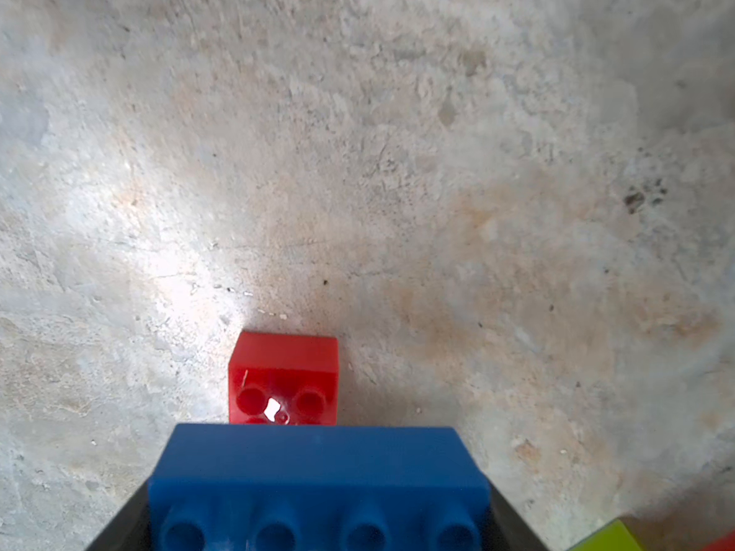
After a quarter turn clockwise of the image, which of the blue brick near (323, 514) or the separate red brick near (282, 367) lies closer to the left edge?
[1] the separate red brick
[2] the blue brick
2

Under the convention that brightness falls off with distance from the lens in a depth image, which object shows up more dimly, the separate red brick near (282, 367) or the blue brick near (323, 514)?
[1] the blue brick
[2] the separate red brick
2

